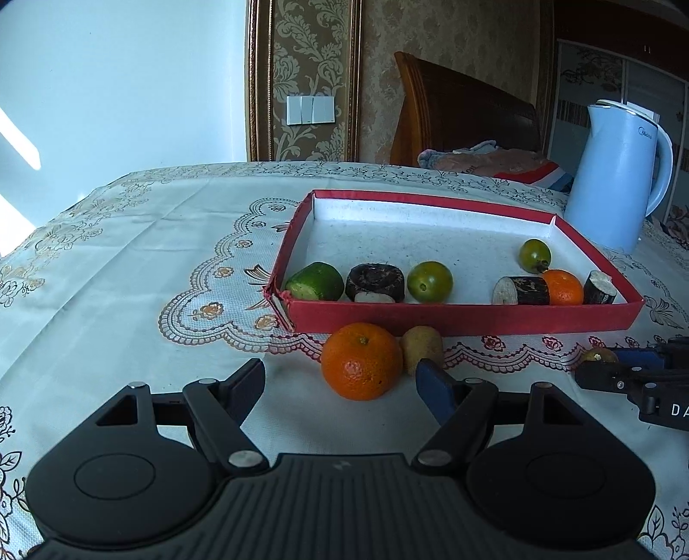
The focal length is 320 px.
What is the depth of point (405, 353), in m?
0.176
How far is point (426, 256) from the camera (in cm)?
30.0
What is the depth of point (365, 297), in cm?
21.5
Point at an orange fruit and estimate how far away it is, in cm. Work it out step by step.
Position in the image: (360, 356)
Edge pixels: (321, 361), (402, 361)
Apparent span = 402 − 321 = 81 px
True span ≈ 4.2 cm
Depth = focal length × true span / apparent span = 320 × 4.2 / 81 = 16.6 cm
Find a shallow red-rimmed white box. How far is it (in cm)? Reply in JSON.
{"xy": [345, 230], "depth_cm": 33.6}
